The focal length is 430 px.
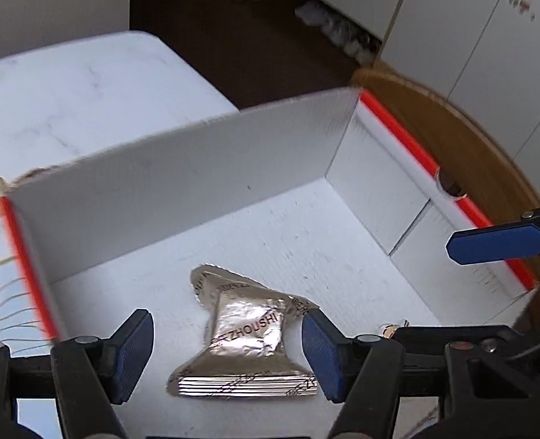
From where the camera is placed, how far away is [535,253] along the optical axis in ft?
0.594

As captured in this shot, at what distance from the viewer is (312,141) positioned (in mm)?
355

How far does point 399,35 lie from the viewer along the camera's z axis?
5.949 ft

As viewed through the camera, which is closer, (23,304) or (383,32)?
(23,304)

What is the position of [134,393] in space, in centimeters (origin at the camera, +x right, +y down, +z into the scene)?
(-8.8, 11.6, 25.7)

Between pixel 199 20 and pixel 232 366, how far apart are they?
83.77 inches

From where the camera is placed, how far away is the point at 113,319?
28.4cm

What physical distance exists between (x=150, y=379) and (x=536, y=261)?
0.431m

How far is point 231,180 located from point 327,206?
0.107 m

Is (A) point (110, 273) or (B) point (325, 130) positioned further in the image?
(B) point (325, 130)

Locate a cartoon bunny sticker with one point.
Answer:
(391,329)

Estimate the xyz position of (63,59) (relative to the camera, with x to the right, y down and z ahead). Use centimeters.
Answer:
(-24.6, -19.4, 44.7)

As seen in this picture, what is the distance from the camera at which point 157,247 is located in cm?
32.8

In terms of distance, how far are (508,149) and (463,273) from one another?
5.303 feet

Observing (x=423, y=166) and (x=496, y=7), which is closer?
(x=423, y=166)

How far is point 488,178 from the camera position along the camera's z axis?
48.9 cm

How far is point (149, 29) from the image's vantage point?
1886 millimetres

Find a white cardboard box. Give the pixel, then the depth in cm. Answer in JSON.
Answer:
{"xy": [176, 184], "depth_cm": 29.4}

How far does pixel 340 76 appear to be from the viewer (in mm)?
1978

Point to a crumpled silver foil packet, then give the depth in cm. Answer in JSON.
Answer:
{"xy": [247, 341], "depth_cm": 25.9}
